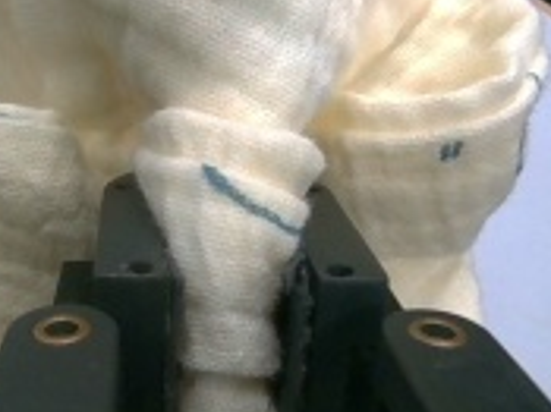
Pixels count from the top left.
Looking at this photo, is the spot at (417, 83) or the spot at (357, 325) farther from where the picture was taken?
the spot at (417, 83)
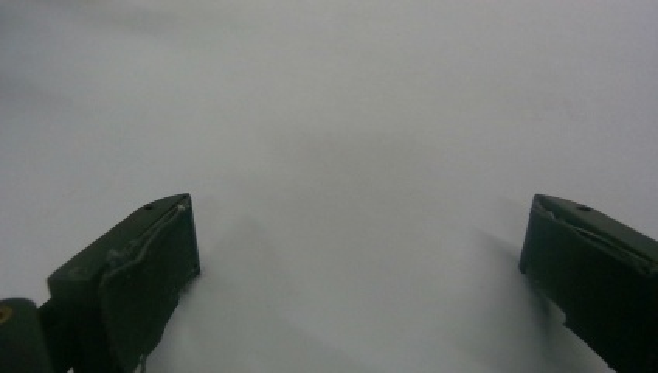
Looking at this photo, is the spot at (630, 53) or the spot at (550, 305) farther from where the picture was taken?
the spot at (630, 53)
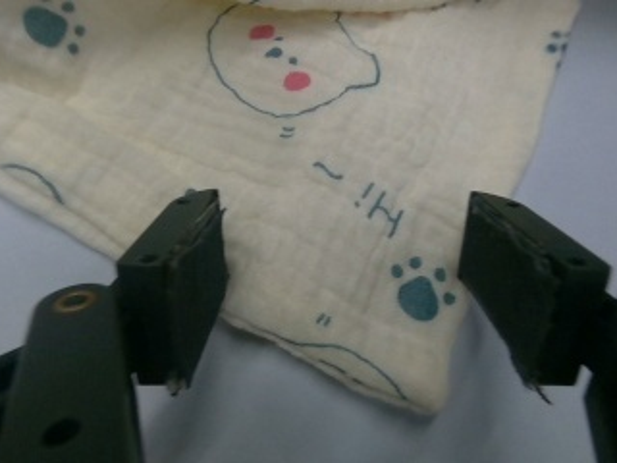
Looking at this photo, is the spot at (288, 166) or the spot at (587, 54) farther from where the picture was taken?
the spot at (587, 54)
